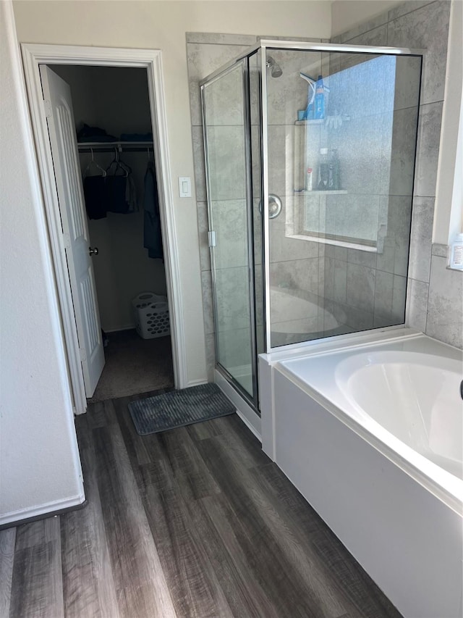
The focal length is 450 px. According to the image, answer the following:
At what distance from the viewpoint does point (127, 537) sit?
1.92m

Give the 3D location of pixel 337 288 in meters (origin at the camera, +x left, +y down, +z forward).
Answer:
(-0.64, -0.12, 2.71)

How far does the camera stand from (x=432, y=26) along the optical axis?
6.79 ft

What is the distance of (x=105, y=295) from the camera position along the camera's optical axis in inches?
173

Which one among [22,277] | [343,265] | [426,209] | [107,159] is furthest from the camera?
[107,159]

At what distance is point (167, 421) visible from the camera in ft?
9.18

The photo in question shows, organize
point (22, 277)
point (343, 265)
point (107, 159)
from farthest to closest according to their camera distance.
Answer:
point (107, 159) > point (343, 265) > point (22, 277)

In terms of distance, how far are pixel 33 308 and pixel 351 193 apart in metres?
1.79

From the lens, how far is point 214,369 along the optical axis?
3219 millimetres

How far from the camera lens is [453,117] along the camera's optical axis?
203 centimetres

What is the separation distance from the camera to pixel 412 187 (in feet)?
7.70

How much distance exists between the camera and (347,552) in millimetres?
1762

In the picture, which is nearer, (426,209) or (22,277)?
(22,277)

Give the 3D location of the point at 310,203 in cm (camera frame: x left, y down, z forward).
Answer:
(-46, -62, 264)

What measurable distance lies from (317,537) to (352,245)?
157 centimetres

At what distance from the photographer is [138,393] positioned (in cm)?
319

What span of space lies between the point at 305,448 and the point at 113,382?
1.85 metres

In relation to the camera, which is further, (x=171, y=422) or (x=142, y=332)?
(x=142, y=332)

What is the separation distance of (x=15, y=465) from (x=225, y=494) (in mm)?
946

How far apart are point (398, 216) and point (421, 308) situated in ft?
1.66

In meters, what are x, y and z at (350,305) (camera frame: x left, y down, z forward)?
(-0.70, -0.02, 2.64)

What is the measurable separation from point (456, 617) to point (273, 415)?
1.13 m

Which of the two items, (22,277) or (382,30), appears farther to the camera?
(382,30)
